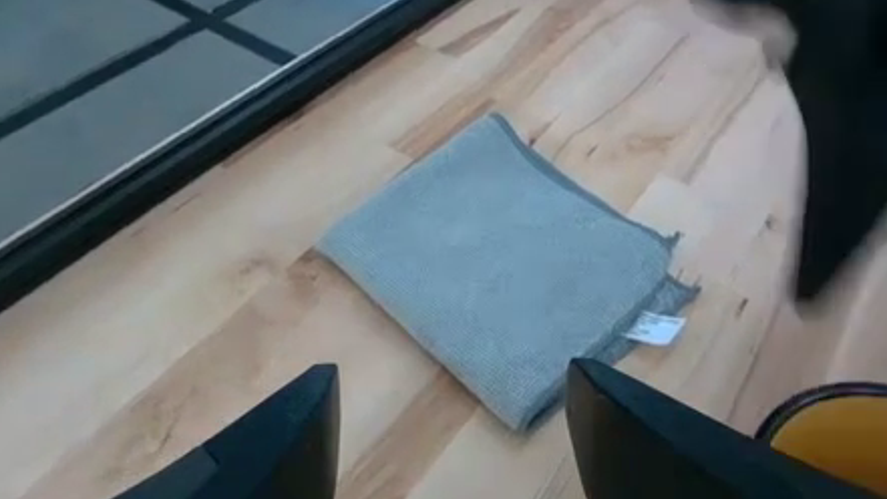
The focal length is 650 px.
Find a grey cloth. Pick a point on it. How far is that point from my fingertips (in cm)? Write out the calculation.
Where the fingertips would meet: pixel (450, 391), depth ≈ 11.0 cm
Grey cloth: pixel (509, 264), depth ≈ 35.6 cm
Forward = object depth − fingertip depth = 35.6 − 11.0 = 24.6 cm
Right of the fingertips ≈ 5.5 cm
Down from the fingertips ≈ -2.6 cm
Total distance = √(forward² + right² + down²) = √(24.6² + 5.5² + (-2.6)²) = 25.3 cm
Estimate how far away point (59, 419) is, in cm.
30.9
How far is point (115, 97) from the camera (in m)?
1.950
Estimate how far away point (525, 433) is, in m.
0.311
